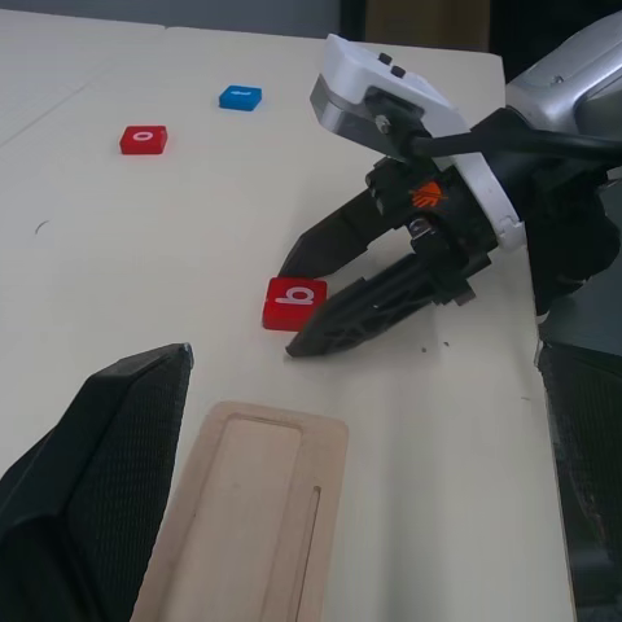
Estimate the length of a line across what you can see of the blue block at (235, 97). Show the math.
Actual size ≈ 3.5 cm
Opposite edges: (221, 96), (259, 100)
Size in pixels = sqrt((259 - 221)^2 + (100 - 96)^2) = 38 px
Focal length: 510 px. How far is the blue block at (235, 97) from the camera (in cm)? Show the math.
Distance = focal length * actual size / size in pixels = 510 * 3.5 / 38 = 47.0 cm
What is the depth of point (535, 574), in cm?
18.5
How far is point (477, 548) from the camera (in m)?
0.193
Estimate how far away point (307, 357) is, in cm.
25.0
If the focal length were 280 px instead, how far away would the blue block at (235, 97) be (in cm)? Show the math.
Distance = focal length * actual size / size in pixels = 280 * 3.5 / 38 = 25.8 cm
